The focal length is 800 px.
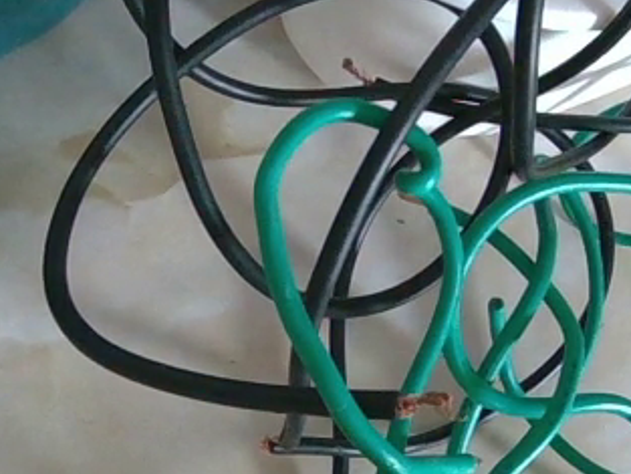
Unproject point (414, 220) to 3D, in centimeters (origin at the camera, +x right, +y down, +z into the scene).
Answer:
(2.3, -0.4, 18.1)

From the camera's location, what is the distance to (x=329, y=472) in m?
0.156

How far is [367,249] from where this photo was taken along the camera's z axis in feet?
0.578

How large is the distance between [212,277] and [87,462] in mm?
44

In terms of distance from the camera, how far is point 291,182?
18.0 cm

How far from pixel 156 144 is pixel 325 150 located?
0.038 meters

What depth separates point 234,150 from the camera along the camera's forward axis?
18.1 cm

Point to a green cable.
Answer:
[452, 273]

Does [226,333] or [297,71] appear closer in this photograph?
[226,333]

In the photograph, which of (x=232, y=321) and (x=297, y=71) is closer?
(x=232, y=321)

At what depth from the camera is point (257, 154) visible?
0.181m

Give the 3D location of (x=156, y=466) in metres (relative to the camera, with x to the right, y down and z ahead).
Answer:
(-0.030, 0.044, 0.152)

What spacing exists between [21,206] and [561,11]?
0.113m

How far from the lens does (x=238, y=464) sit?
0.154 metres

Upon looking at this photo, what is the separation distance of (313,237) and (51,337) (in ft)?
0.189

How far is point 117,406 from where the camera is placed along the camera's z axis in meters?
0.155

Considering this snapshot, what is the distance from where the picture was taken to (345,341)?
166mm
